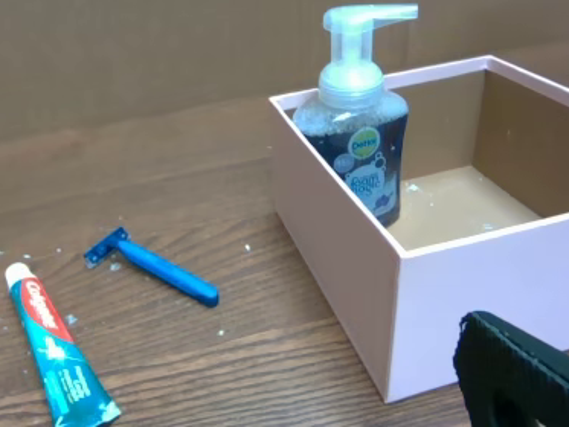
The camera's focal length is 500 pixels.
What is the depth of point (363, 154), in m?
0.340
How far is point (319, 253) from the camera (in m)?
0.321
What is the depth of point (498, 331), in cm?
8.2
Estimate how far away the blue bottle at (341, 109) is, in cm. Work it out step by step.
Actual size: about 7.0 cm
Opposite edges: (303, 106), (406, 115)
Size in pixels = sqrt((406 - 303)^2 + (115 - 106)^2) = 103 px
Depth = focal length * actual size / size in pixels = 500 * 7.0 / 103 = 34.0 cm
